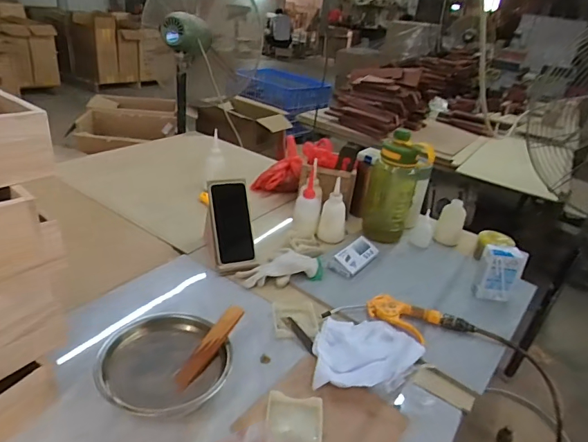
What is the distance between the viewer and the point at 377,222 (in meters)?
1.120

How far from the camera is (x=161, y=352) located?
591 millimetres

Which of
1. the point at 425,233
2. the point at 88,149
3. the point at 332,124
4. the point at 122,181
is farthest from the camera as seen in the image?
the point at 332,124

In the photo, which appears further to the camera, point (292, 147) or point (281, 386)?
point (292, 147)

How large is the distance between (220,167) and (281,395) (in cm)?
77.7

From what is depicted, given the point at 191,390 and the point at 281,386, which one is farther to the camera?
the point at 281,386

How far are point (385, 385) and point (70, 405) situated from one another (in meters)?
0.430

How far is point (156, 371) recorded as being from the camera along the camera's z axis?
57.0 centimetres

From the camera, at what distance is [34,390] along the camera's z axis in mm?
526

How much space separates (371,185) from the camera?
3.638ft

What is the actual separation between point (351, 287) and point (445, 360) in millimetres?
231

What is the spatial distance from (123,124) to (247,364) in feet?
6.962

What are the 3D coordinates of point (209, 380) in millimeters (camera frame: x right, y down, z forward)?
(-116, 219, 575)

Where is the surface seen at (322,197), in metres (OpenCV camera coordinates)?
(0.076, -0.062, 1.112)

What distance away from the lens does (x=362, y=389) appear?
2.026 ft

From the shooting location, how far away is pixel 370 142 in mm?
2221

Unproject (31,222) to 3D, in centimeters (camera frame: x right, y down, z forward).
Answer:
(-24.4, 0.1, 39.0)

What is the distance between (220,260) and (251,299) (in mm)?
128

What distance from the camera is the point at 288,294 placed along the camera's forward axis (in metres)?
0.822

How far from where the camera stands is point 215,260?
2.884ft

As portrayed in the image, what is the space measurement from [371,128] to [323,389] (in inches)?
68.54

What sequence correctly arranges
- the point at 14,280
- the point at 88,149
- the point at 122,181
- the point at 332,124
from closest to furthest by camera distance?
1. the point at 14,280
2. the point at 122,181
3. the point at 88,149
4. the point at 332,124

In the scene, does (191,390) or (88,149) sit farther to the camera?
(88,149)
